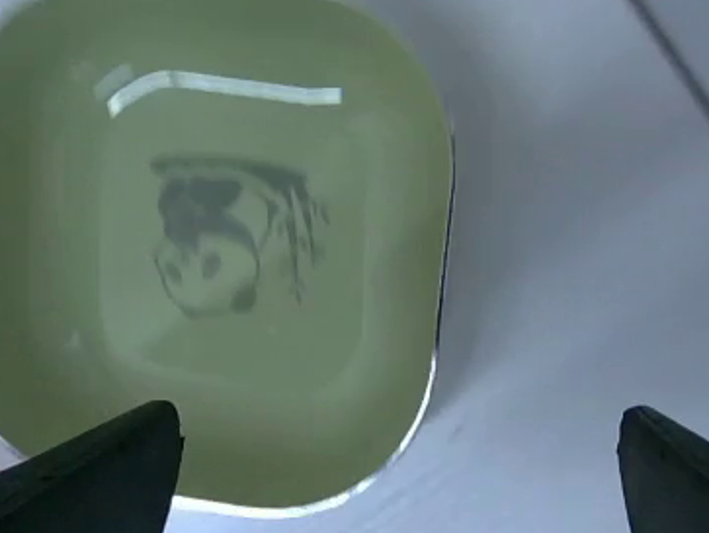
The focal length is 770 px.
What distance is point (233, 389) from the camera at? I'd say 253 millimetres.
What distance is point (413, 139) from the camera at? I'd say 235 millimetres.
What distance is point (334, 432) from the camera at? I'd say 246 millimetres.
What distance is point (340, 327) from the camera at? I'd say 244 millimetres.
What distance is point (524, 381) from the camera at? I'd say 233 millimetres.
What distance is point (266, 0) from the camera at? I'd say 213 millimetres.
